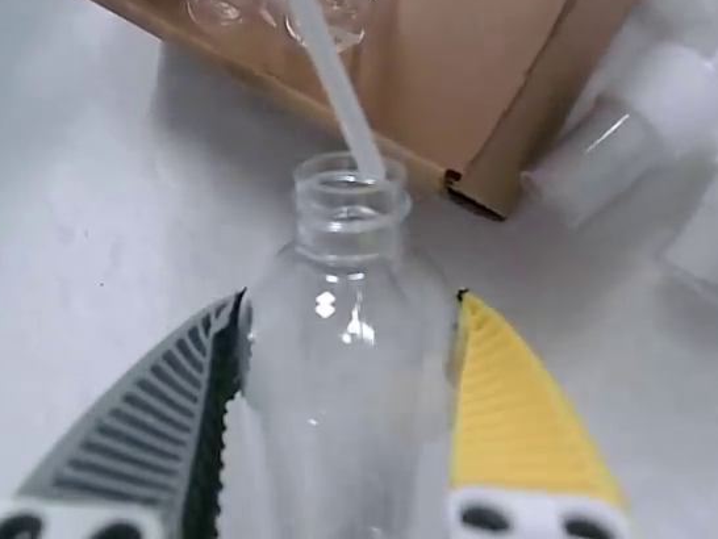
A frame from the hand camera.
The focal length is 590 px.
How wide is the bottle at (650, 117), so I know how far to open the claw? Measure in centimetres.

2cm, roughly.

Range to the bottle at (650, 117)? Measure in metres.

0.14m or so.

